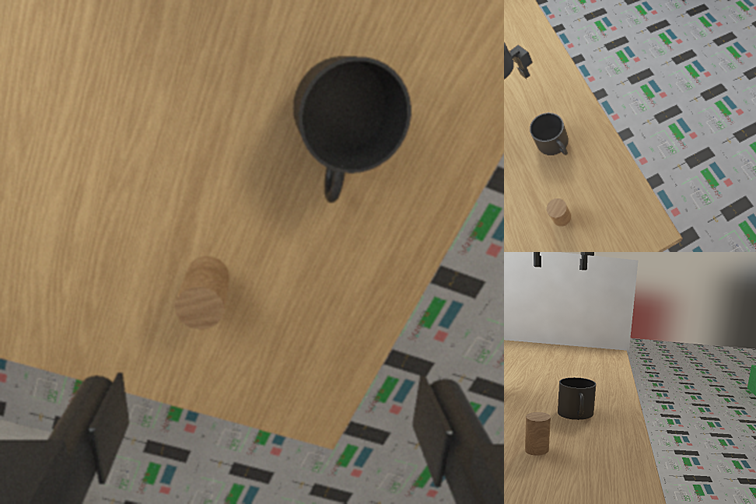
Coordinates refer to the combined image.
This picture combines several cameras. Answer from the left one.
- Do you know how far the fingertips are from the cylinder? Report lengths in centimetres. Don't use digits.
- Thirty-one centimetres.
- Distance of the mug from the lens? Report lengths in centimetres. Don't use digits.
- Forty-five centimetres.
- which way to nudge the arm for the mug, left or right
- Right.
